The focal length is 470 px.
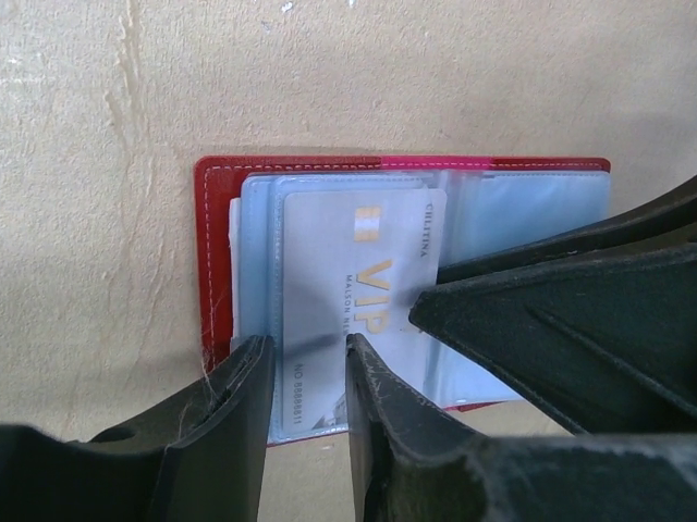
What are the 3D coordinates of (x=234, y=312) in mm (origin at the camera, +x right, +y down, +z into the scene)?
(-36, 16, 147)

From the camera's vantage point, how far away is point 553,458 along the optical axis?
0.032m

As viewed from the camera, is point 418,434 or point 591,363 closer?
point 418,434

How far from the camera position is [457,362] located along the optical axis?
0.181m

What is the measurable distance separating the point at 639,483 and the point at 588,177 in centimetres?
17.1

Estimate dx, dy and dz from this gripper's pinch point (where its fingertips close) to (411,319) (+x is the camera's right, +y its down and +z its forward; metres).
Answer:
(0.033, -0.008, 0.005)

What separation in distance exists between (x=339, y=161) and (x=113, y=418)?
10.9cm

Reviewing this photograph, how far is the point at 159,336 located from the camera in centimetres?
14.4

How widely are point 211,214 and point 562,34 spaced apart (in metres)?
0.139

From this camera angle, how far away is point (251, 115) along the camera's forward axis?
13.6 centimetres

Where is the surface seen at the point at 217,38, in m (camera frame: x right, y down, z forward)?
(-0.036, -0.061, 0.126)

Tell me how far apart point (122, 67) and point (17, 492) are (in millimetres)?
117

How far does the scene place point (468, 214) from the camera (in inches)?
6.53

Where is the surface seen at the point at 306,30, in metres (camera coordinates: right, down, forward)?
(-0.012, -0.067, 0.135)

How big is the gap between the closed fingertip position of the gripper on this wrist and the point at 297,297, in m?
0.015

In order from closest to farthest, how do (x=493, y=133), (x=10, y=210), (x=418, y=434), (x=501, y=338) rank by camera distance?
(x=418, y=434), (x=10, y=210), (x=501, y=338), (x=493, y=133)

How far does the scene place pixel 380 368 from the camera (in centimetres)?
10.9

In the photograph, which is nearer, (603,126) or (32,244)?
(32,244)

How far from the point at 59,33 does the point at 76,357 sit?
89 millimetres

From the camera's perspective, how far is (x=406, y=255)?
157 millimetres

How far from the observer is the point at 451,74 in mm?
157

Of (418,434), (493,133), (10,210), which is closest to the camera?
(418,434)

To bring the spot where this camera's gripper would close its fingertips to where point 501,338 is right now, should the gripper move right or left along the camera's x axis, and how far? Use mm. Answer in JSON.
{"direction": "right", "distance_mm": 58}

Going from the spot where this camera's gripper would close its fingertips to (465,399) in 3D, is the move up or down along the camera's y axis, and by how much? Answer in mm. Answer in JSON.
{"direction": "down", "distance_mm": 30}

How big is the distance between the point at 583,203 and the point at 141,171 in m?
0.157

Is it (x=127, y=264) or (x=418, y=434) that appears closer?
(x=418, y=434)

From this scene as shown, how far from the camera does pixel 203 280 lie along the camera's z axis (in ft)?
0.470
